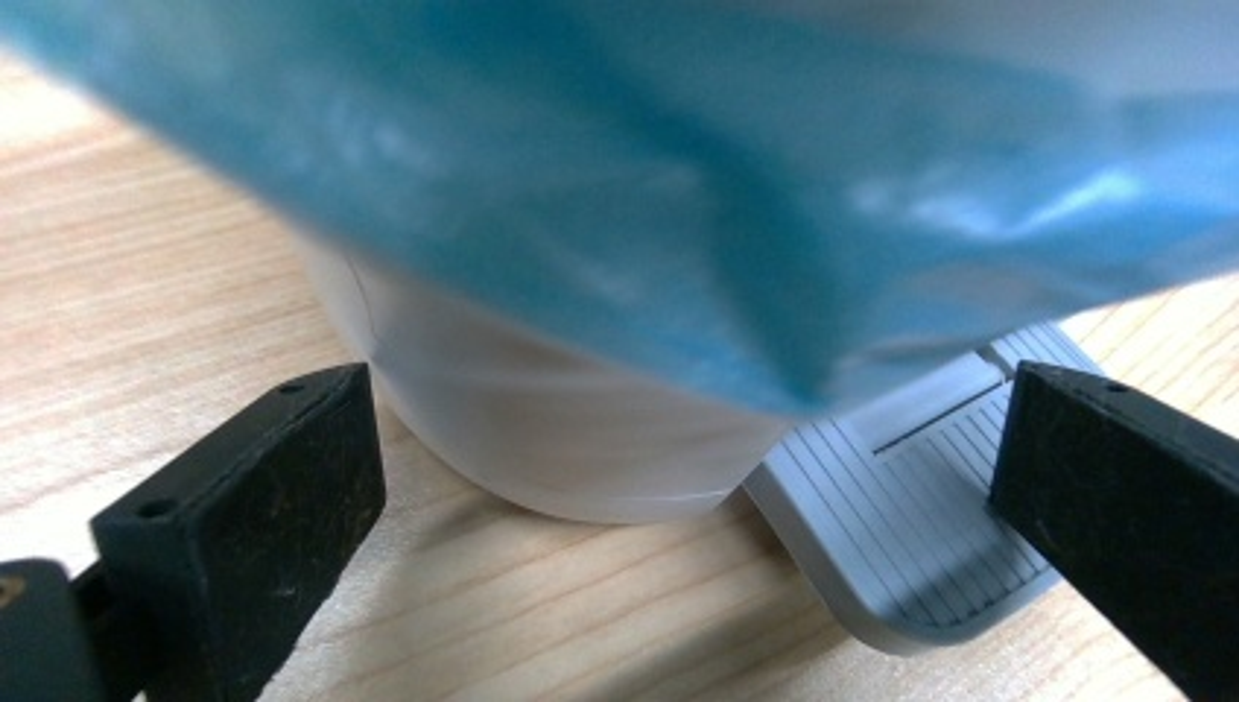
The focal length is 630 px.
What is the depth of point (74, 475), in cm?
10.4
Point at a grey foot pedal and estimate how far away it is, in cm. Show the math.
Position in the image: (872, 484)
Endpoints: (904, 388), (1004, 615)
Span in the image = √((1004 - 904)² + (615 - 388)²) = 248 px
Real span ≈ 3.3 cm
Depth = focal length · real span / span in the image = 630 · 3.3 / 248 = 8.4 cm
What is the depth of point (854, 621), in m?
0.083
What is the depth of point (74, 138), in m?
0.144
